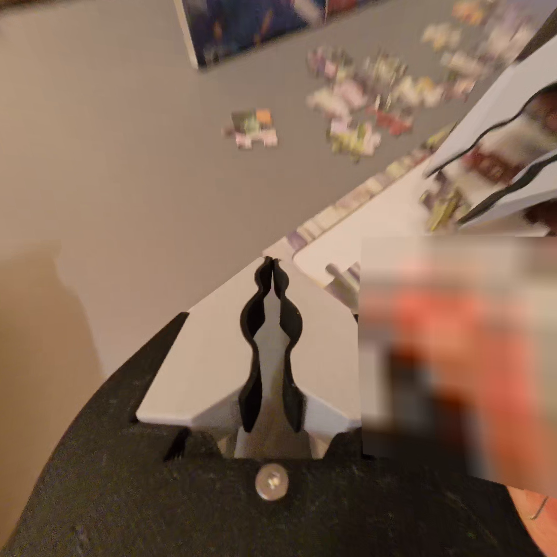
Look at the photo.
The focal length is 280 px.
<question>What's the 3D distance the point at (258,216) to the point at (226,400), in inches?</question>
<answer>5.8 inches</answer>
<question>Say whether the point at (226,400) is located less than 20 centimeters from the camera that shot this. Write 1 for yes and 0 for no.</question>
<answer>1</answer>
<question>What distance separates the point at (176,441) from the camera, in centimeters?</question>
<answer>5.9 centimeters</answer>
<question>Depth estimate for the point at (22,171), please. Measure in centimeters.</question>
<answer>18.9 centimeters</answer>
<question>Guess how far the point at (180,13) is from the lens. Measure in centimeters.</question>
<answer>21.9 centimeters</answer>
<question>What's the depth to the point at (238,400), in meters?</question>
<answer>0.067 meters</answer>
